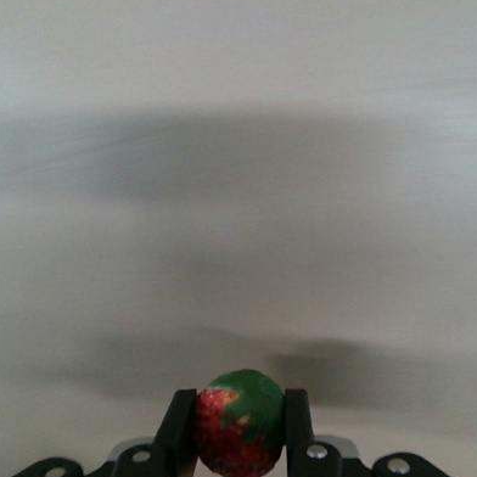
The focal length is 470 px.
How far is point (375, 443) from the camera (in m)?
0.192
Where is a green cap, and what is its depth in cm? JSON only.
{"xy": [262, 400], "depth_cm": 14.7}
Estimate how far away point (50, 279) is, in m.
0.199
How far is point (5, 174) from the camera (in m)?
0.192
